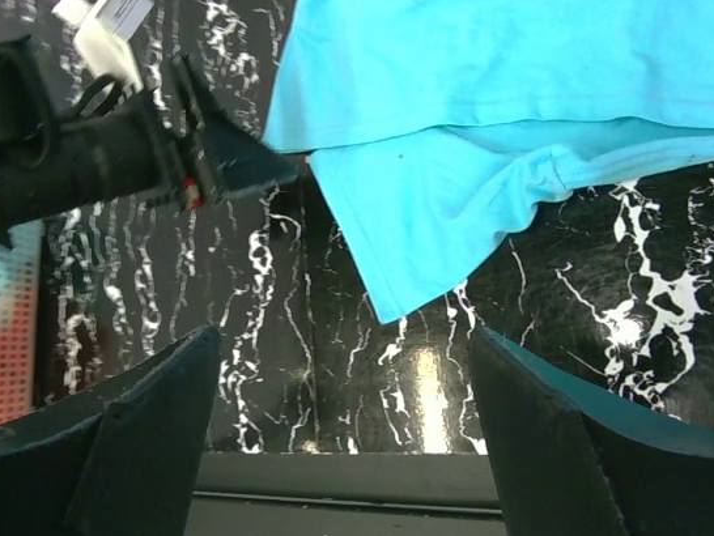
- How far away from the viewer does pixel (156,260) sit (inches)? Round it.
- It's about 22 in away.
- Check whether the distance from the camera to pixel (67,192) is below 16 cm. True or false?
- false
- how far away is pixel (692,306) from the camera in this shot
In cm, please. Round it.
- It's about 31 cm away.
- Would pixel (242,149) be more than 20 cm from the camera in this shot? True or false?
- true
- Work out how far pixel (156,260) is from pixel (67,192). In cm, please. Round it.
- approx 23 cm
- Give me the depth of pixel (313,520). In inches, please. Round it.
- The camera is 16 in from pixel (313,520).
